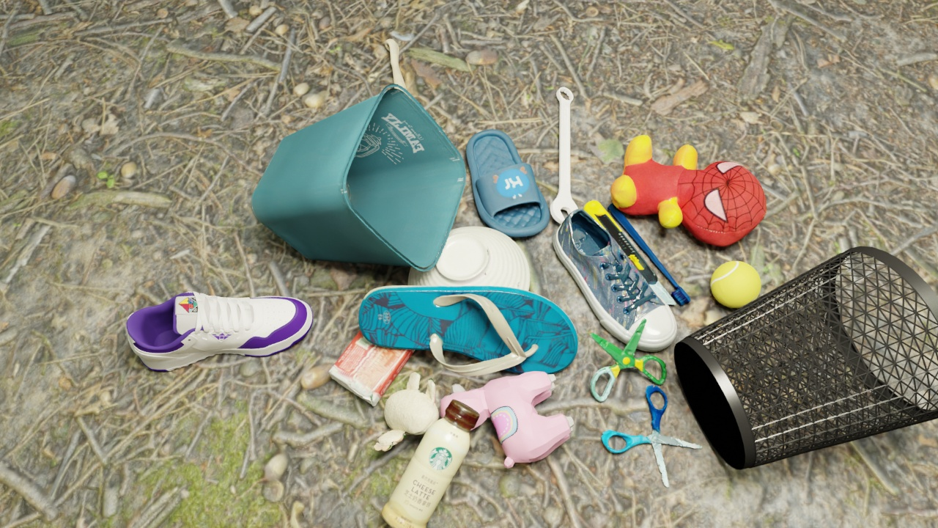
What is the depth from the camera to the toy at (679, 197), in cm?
98.7
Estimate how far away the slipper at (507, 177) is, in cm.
103.6
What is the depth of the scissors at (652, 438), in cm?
86.4
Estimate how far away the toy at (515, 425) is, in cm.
85.5
